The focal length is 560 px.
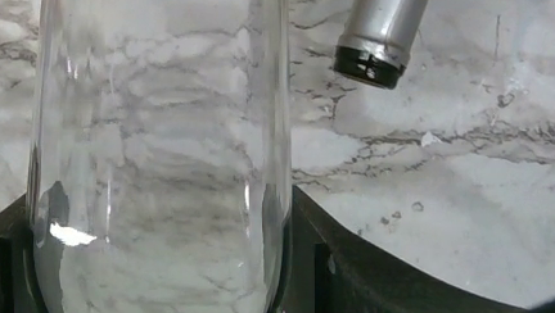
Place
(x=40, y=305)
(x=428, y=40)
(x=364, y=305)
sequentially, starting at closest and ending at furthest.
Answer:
(x=364, y=305), (x=40, y=305), (x=428, y=40)

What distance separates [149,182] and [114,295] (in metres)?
0.024

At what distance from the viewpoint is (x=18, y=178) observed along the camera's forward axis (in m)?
0.338

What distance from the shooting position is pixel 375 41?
0.731 feet

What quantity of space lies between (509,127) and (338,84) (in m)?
0.091

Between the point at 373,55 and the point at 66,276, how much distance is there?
0.499 feet

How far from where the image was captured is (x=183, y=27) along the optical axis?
4.34 inches

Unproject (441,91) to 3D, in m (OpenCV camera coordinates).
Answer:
(0.086, -0.035, 0.314)

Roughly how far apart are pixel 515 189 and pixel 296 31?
143 mm

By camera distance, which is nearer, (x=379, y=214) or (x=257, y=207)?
(x=257, y=207)

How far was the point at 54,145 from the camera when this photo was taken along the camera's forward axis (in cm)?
11.3

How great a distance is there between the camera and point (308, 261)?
103 millimetres

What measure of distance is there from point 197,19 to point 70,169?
4.1 cm

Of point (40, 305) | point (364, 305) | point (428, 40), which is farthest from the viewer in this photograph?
point (428, 40)

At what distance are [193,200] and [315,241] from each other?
0.085 ft

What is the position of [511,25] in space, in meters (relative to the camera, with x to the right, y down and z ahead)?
(0.121, -0.069, 0.308)

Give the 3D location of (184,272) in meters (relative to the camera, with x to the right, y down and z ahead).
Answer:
(-0.019, 0.024, 0.114)

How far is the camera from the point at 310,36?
316 millimetres

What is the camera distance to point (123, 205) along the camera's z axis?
0.111 metres

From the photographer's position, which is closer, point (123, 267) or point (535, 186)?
point (123, 267)

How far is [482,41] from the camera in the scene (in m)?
0.310

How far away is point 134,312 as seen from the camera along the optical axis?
0.112m
